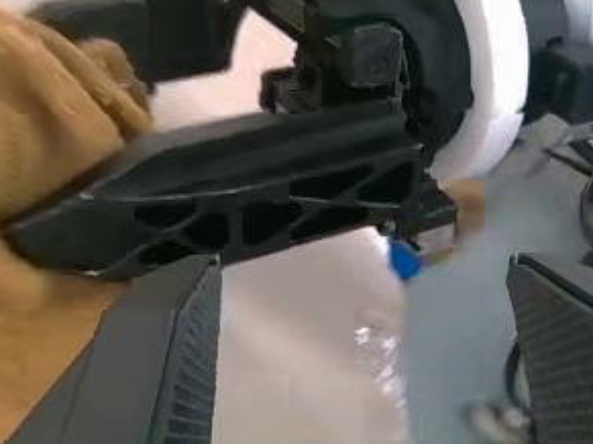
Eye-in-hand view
<question>Compared with pixel (x=180, y=3), is pixel (x=3, y=237) farther from the camera?</question>
<answer>no</answer>
<question>Compared with pixel (x=143, y=282), is pixel (x=54, y=310) farther from the camera?</question>
<answer>yes</answer>
<question>Compared with pixel (x=278, y=159), is pixel (x=76, y=11) farther from the camera?</question>
<answer>yes</answer>
<question>How far is pixel (x=314, y=74) from where the picture was taken? Round it.</question>
<answer>about 17cm</answer>
